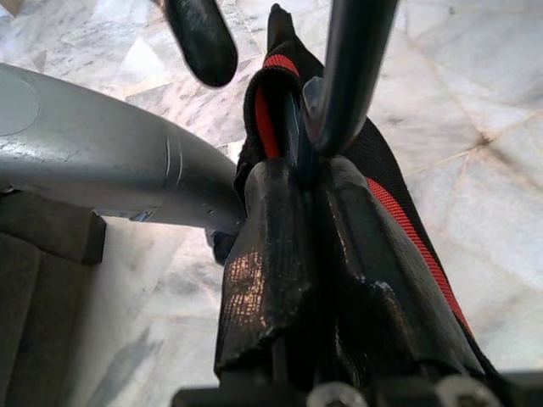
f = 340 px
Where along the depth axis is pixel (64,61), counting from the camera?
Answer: 132.7 cm
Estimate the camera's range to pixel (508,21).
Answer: 91.5 cm
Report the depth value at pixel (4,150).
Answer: 20.3 cm
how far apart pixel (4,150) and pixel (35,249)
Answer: 68.4 cm
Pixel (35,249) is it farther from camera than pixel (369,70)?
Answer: yes
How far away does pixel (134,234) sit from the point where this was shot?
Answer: 92.3 cm
